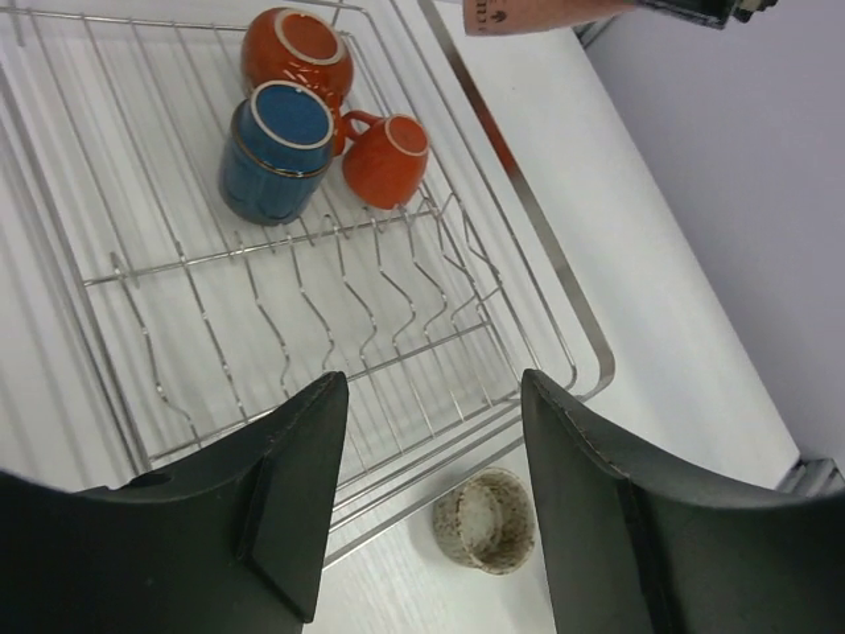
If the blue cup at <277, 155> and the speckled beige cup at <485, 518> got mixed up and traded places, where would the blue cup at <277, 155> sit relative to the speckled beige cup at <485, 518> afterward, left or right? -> right
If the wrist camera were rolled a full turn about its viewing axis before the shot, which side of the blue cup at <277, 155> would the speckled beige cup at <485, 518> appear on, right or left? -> right
